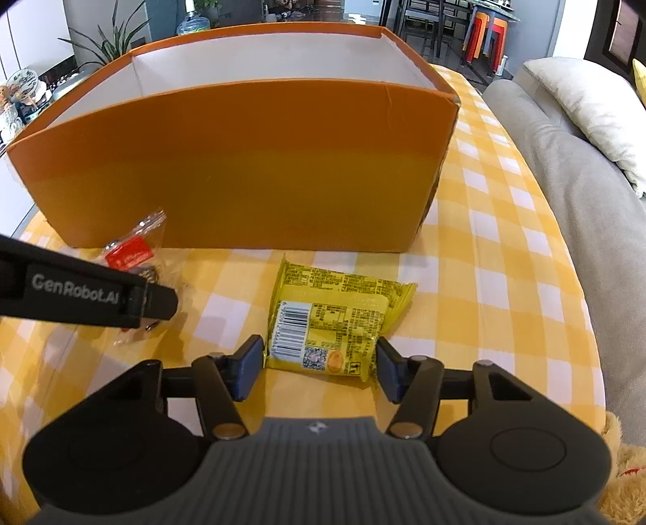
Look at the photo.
Query: Find how much deeper point (560, 273) is than point (293, 204) in this image. Report lengths in inches. Answer in a sentence.
Result: Depth difference is 1.0 inches.
Query: please estimate depth for point (511, 262)
Report lengths in inches. Tell me briefly.
Result: Estimated at 7.8 inches.
Query: Which sits closer to the camera, point (371, 64) or point (492, 328), in this frame? Answer in a sentence.
Result: Point (492, 328) is nearer.
Query: Estimate the distance that separates point (380, 166) and point (293, 204). Report lengths in inches. Tell me briefly.
Result: 2.1 inches
